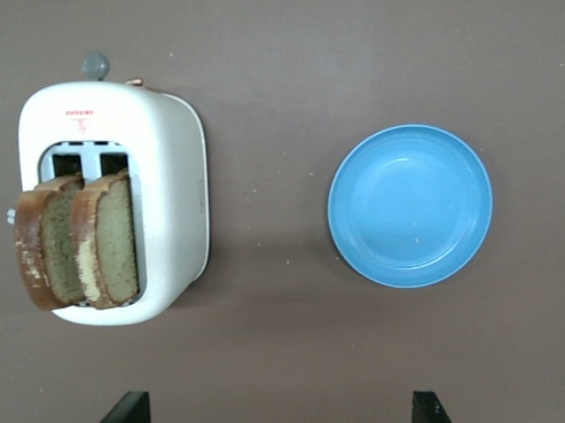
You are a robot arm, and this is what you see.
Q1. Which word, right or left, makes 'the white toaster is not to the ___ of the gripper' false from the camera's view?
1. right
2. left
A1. 2

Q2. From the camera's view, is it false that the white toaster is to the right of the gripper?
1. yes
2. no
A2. 1

